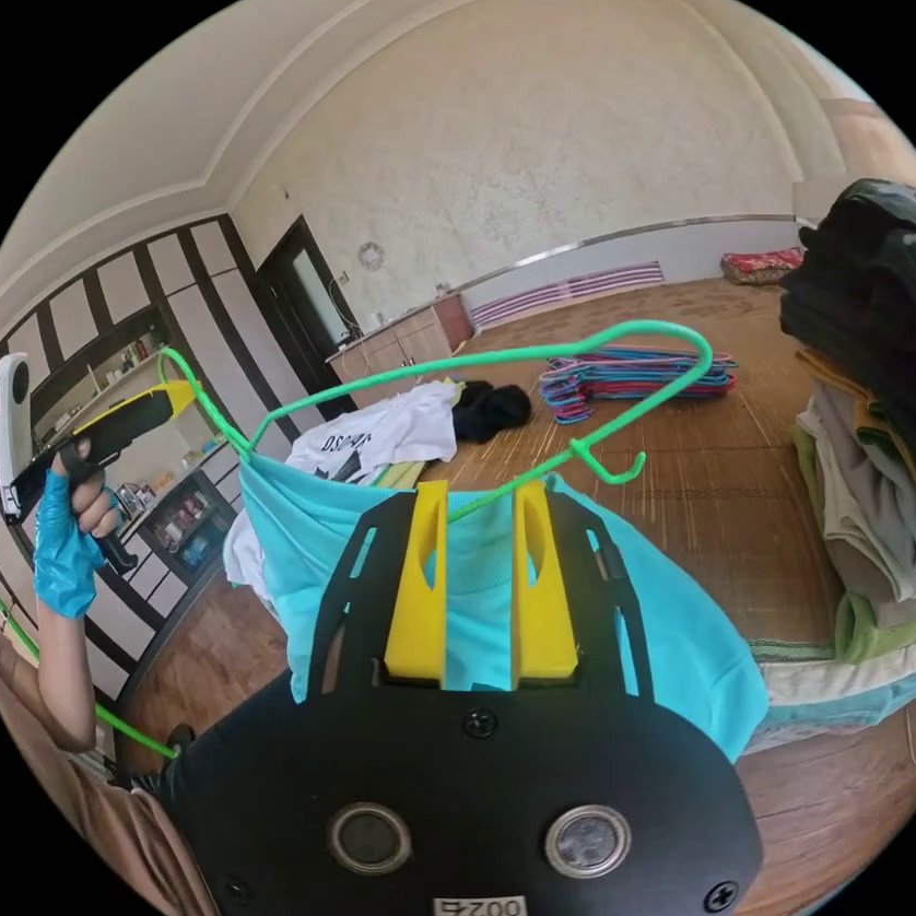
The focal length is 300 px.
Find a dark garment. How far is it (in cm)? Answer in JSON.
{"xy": [482, 412], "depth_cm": 68.6}
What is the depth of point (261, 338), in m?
2.89
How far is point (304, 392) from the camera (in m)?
3.36
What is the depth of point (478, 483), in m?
0.57
